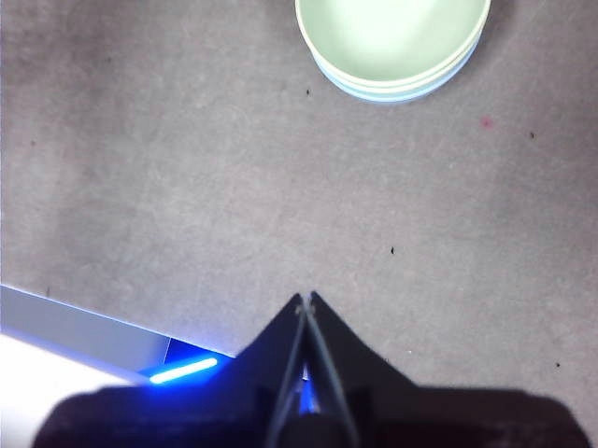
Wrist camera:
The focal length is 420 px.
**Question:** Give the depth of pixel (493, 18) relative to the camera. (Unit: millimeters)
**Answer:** Roughly 366 millimeters from the viewpoint.

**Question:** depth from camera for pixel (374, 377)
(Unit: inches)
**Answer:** It's about 3.2 inches away.

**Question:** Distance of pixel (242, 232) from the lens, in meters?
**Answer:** Maybe 0.399 meters.

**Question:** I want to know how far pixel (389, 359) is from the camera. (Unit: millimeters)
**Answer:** It's roughly 363 millimeters from the lens.

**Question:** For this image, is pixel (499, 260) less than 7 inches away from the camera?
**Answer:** nope

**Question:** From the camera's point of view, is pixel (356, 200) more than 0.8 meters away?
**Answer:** nope

